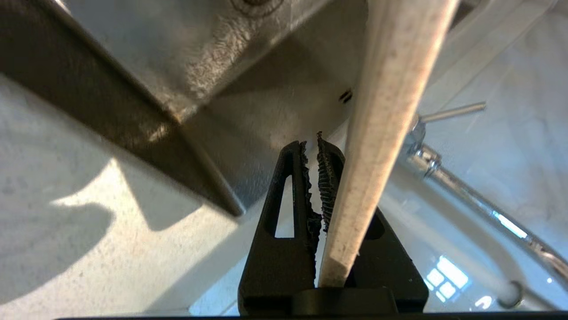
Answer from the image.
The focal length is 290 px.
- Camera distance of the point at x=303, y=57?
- Maybe 47 cm.
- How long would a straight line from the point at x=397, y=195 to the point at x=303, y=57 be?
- 27 cm or so.
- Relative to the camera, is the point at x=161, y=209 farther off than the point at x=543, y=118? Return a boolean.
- false
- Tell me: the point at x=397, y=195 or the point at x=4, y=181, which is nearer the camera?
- Closer: the point at x=4, y=181
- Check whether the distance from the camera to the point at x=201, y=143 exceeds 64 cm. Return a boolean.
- false
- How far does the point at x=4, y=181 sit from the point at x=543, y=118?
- 65 cm
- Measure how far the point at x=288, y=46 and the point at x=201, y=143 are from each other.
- 22 cm
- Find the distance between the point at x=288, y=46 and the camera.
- Depth: 48 cm.
